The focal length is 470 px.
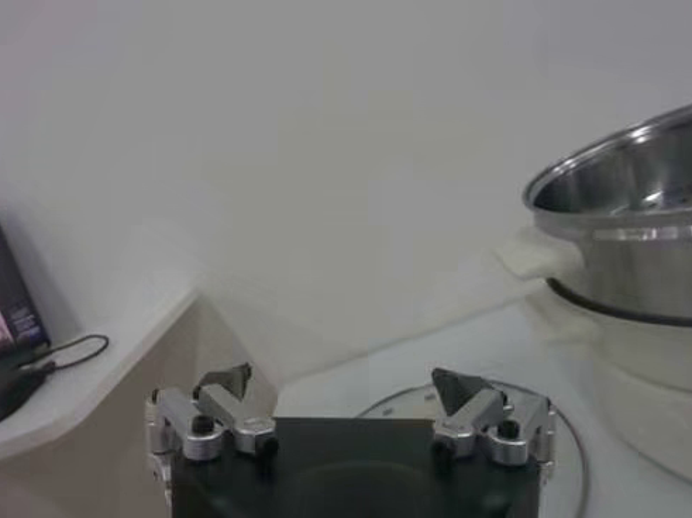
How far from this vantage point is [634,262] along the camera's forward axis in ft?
0.962

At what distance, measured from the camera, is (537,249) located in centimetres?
35.6

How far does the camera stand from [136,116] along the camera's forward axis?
69.6cm

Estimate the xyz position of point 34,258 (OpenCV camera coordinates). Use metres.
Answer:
(-0.534, -0.001, 0.767)

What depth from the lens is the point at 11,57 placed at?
2.270 feet

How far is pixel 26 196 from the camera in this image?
74.3cm

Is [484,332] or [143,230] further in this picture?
[143,230]

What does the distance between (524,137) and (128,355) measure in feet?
1.936

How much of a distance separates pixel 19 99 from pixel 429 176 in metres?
0.649

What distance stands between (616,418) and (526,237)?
16.4 centimetres

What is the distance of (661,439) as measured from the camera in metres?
0.346

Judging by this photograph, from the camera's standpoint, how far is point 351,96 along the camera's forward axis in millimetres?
664

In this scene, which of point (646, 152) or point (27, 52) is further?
point (27, 52)

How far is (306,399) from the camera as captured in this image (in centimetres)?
69.3

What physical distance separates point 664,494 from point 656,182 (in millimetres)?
290

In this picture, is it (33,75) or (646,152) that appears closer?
(646,152)

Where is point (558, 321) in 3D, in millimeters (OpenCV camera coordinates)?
(165, 49, 367)
